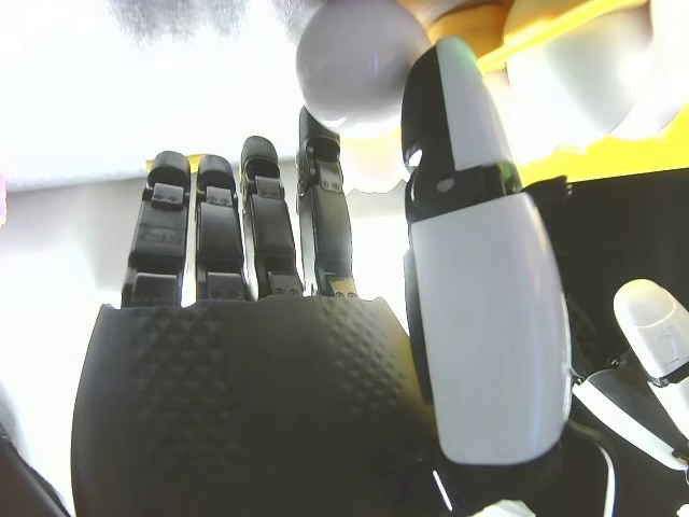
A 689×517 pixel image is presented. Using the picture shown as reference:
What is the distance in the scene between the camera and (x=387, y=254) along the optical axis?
0.498 meters

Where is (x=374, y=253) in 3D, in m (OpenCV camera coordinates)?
(0.039, -0.034, 0.486)

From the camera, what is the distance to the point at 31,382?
13.86 inches

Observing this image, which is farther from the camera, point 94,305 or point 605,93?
point 94,305

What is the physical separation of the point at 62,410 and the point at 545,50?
0.514m

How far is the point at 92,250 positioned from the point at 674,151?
492 mm

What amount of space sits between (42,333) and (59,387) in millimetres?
65

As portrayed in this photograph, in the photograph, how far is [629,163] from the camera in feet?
0.676

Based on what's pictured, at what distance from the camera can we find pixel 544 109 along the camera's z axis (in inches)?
4.27

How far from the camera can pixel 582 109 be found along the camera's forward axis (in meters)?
0.098

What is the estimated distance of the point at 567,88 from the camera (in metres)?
0.096

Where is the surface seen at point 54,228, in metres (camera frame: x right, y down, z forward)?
(-0.291, -0.048, 0.327)

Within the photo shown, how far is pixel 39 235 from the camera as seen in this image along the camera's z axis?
0.322 metres

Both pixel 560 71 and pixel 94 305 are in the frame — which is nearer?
pixel 560 71

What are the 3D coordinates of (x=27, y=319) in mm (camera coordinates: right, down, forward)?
(-331, 43, 338)

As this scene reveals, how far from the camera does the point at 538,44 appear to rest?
0.094 metres

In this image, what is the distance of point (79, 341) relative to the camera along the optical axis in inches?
14.65

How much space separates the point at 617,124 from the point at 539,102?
24 mm

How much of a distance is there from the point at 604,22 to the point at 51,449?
1.820 feet
